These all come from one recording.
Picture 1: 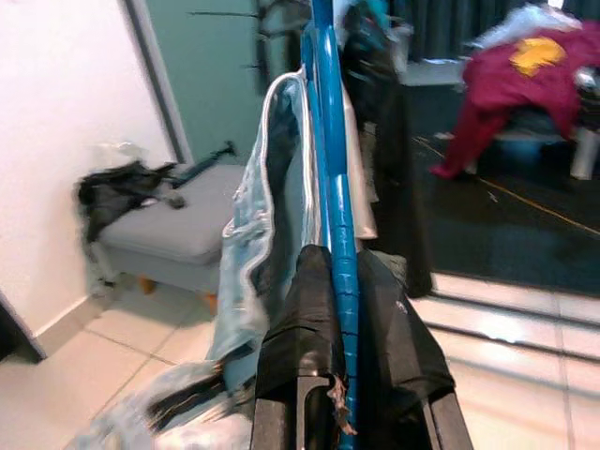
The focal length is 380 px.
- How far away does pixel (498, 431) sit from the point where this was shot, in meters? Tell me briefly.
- Around 0.845 meters.
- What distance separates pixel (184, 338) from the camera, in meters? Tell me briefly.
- Around 1.213 meters.
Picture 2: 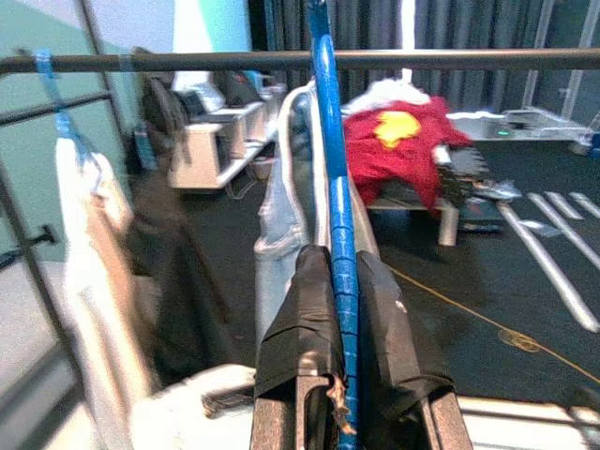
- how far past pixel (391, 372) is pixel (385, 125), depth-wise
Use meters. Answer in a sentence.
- My estimate is 1.543 meters.
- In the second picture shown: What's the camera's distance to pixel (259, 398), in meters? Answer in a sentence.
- I'd estimate 0.061 meters.
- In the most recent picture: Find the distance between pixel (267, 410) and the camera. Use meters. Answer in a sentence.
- It's roughly 0.059 meters from the lens.
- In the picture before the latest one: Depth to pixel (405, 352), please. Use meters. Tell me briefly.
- Roughly 0.063 meters from the viewpoint.
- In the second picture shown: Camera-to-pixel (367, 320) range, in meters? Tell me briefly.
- 0.074 meters, roughly.
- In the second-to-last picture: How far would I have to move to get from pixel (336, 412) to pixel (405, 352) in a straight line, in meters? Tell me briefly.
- ~0.015 meters
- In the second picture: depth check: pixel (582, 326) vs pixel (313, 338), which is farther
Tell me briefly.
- Looks like pixel (582, 326).
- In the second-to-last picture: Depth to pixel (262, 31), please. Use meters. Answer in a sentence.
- Pixel (262, 31) sits about 0.751 meters away.
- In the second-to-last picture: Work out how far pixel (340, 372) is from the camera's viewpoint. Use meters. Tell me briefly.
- Approximately 0.063 meters.
